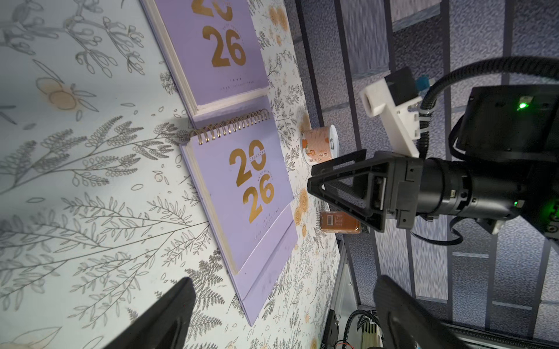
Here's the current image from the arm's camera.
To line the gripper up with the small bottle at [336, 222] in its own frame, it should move 12.5cm right and 21.0cm down.
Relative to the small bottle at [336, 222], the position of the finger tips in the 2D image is lower.
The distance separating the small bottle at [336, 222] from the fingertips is 38.1cm.
